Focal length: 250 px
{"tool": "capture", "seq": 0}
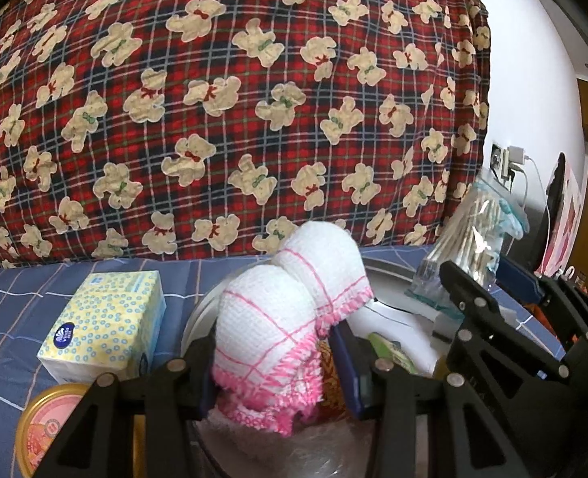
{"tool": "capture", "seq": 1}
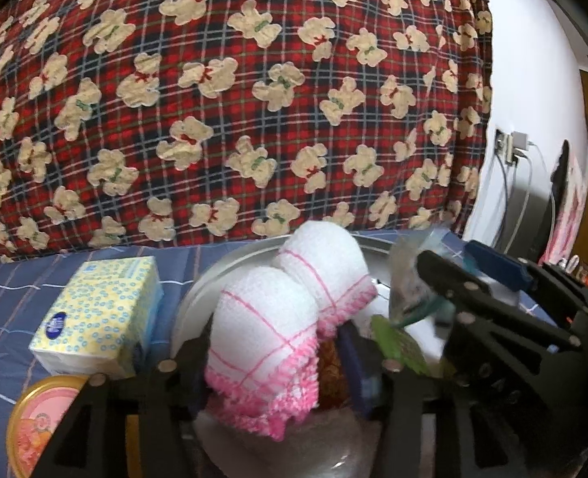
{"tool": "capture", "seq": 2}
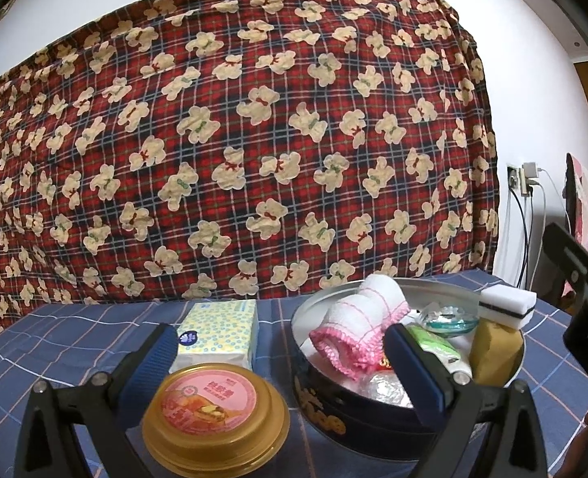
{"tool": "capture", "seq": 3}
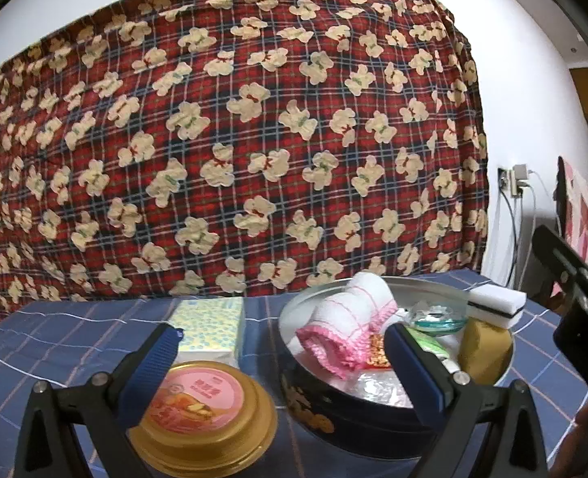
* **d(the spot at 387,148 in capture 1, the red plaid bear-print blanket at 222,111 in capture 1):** 27.0 centimeters.
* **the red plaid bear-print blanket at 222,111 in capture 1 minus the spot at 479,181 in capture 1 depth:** -17.3 centimeters.
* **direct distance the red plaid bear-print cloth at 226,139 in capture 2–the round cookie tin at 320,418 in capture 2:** 41.2 centimeters.
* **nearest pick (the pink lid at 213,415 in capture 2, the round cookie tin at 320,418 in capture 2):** The pink lid.
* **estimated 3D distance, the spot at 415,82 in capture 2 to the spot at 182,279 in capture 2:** 66.4 centimeters.
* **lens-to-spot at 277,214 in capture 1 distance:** 39.0 centimeters.
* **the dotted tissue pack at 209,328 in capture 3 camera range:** 24.0 centimeters.
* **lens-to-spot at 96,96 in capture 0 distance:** 20.3 centimeters.
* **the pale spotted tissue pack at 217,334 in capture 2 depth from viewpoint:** 23.9 centimeters.
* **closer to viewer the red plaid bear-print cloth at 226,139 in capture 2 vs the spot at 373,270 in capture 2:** The red plaid bear-print cloth at 226,139 in capture 2.
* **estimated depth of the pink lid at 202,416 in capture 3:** 12.5 centimeters.
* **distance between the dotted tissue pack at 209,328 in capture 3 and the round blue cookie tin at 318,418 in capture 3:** 14.7 centimeters.
